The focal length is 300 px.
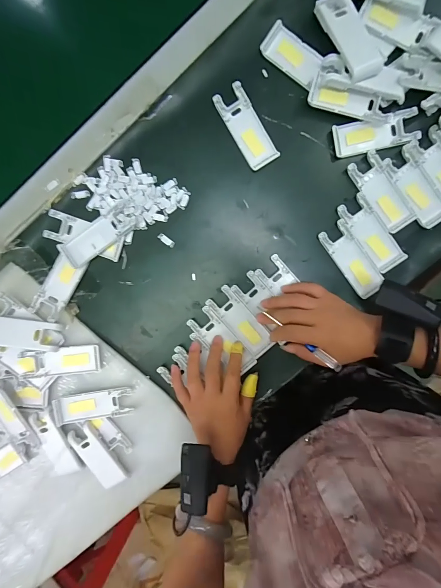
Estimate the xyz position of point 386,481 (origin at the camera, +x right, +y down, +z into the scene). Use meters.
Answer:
(0.128, 0.144, 0.235)

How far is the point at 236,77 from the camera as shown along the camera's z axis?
386 millimetres

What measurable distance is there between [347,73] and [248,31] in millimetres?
132

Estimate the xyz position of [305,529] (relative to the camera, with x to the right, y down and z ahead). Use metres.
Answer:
(0.069, 0.192, 0.248)

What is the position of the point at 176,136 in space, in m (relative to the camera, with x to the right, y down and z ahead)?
(-0.059, -0.210, 0.405)

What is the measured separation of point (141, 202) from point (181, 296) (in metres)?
0.14

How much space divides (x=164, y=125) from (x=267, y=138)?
5.41 inches

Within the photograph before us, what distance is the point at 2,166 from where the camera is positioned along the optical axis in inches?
37.13

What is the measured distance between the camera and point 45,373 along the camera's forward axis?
41.9cm

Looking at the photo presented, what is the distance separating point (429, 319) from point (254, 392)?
226 mm

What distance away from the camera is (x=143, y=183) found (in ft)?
1.35

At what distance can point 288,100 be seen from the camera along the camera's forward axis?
397 millimetres

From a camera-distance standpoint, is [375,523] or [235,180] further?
[235,180]

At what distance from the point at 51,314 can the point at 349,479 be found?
40.2cm

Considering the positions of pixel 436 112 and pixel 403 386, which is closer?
pixel 436 112

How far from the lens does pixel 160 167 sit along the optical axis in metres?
0.41

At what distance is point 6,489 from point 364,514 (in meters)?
0.50

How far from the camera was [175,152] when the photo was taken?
0.41 metres

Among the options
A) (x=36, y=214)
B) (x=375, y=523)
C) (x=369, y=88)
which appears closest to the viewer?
(x=375, y=523)

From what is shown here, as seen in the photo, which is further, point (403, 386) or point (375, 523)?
point (403, 386)

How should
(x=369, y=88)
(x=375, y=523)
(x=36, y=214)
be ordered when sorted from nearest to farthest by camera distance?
(x=375, y=523), (x=369, y=88), (x=36, y=214)

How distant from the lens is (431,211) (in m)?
0.40

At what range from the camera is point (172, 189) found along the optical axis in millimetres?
413
